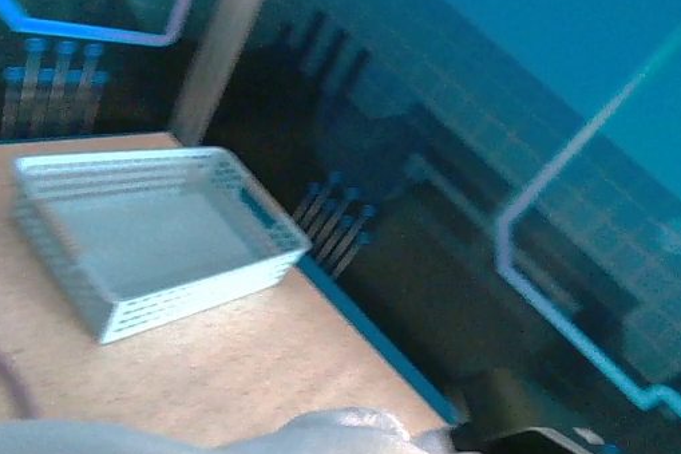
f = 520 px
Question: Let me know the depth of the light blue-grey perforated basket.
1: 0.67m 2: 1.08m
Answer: 1

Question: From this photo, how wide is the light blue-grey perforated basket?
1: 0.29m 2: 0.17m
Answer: 1

